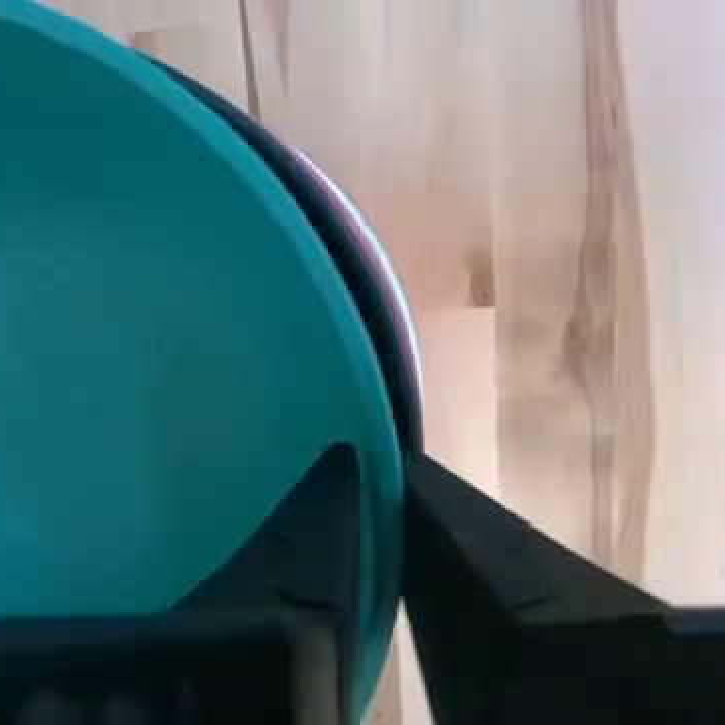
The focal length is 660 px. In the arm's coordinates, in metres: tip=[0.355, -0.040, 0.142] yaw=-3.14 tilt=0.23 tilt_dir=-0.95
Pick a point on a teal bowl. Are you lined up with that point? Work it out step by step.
Teal bowl: at (31, 361)
Going straight down, the gripper lands at: (405, 340)
Error right in the picture: about -0.071 m
Error up in the picture: about 0.014 m (measured parallel to the ground, though from here the point appears below the landing spot)
Picture right, in the arm's axes = (cos(yaw), sin(yaw)) = (cos(-3.14), sin(-3.14)) = (-1.000, -0.002)
Picture up, in the arm's axes = (-sin(yaw), cos(yaw)) = (0.002, -1.000)
Move = error right * picture right + error up * picture up = -0.071 * (-1.000, -0.002) + 0.014 * (0.002, -1.000) = (0.071, -0.014) m
New position = tip + move = (0.355, -0.040) + (0.071, -0.014) = (0.426, -0.054) m
Distance to move = sqrt(0.071^2 + (-0.014)^2) = 0.072 m
Lined up (within 0.02 m)? 0.072 >= 0.02, so no
